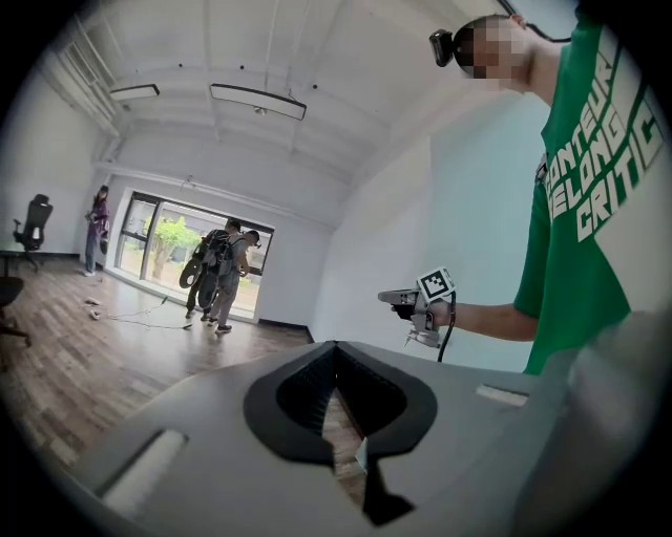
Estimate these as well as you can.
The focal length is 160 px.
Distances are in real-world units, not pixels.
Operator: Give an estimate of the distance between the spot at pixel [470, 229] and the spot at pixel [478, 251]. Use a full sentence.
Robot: The distance of the spot at pixel [470, 229] from the spot at pixel [478, 251] is about 13.8 cm.
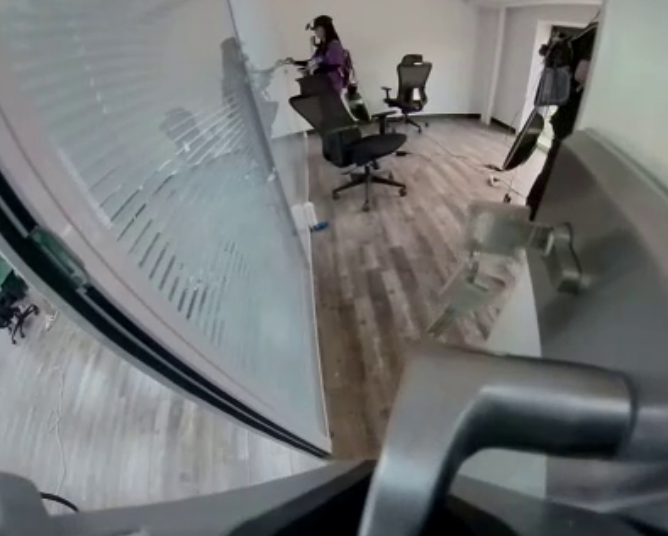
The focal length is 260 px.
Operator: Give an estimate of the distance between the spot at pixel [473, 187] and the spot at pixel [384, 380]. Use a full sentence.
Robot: The distance of the spot at pixel [473, 187] from the spot at pixel [384, 380] is about 196.8 cm.
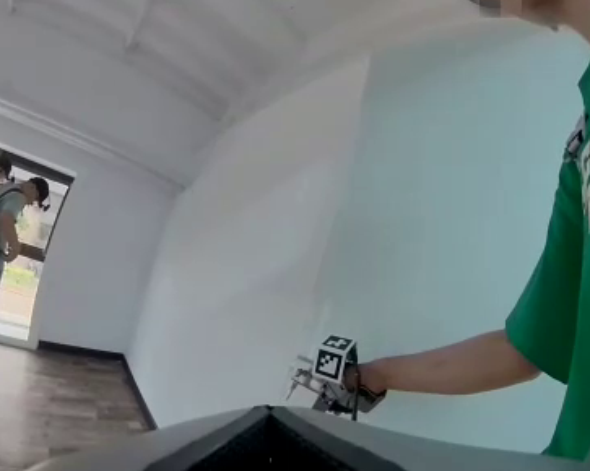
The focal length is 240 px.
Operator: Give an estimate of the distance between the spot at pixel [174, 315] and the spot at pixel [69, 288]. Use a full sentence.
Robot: The distance of the spot at pixel [174, 315] from the spot at pixel [69, 288] is about 133.1 cm.
